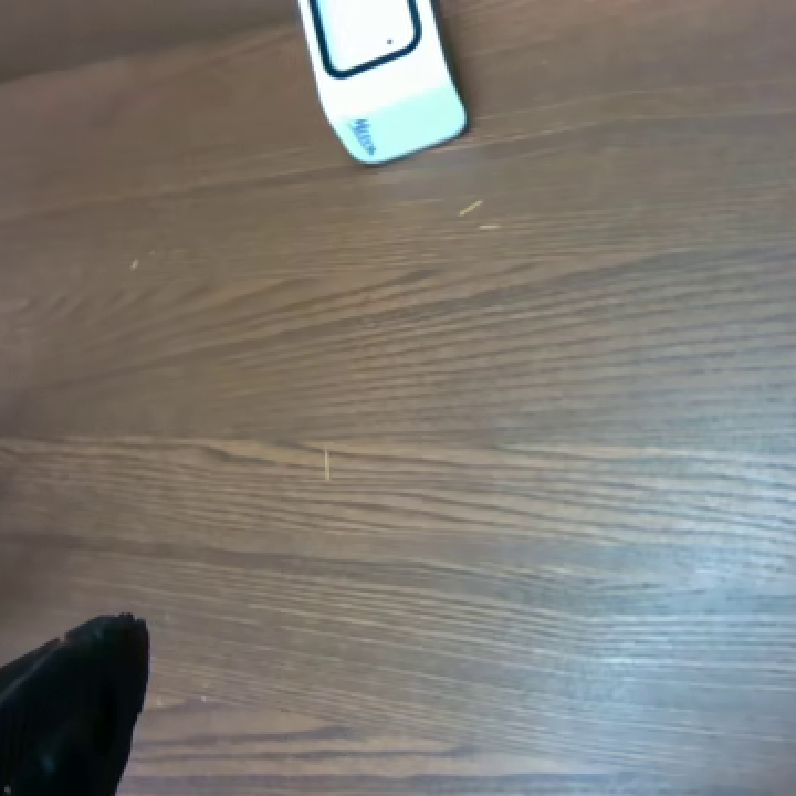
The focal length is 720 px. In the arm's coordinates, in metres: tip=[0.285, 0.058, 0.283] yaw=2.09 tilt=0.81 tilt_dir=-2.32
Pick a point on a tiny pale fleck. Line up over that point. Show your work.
Tiny pale fleck: pixel (469, 208)
Spot straight below the gripper: (661, 651)
Gap right in the picture ~ -0.109 m
Gap up in the picture ~ 0.285 m
Picture right, in the arm's axes = (cos(yaw), sin(yaw)) = (cos(2.09), sin(2.09)) = (-0.496, 0.868)
Picture up, in the arm's axes = (-sin(yaw), cos(yaw)) = (-0.868, -0.496)
Move = gap right * picture right + gap up * picture up = -0.109 * (-0.496, 0.868) + 0.285 * (-0.868, -0.496) = (-0.193, -0.236) m
Target = tip + move = (0.285, 0.058) + (-0.193, -0.236) = (0.092, -0.178) m
Distance to move = sqrt((-0.193)**2 + (-0.236)**2) = 0.305 m
Lined up already (within 0.02 m)? 0.305 >= 0.02, so no
